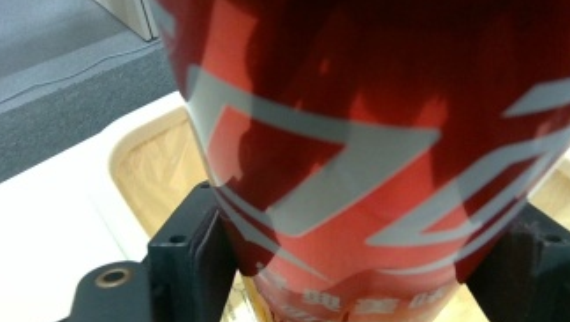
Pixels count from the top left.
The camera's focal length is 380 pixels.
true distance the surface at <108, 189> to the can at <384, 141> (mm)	112
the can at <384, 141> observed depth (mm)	41
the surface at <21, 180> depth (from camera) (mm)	330
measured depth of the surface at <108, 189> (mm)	129
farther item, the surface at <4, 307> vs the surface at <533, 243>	surface at <4, 307>
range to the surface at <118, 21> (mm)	1703
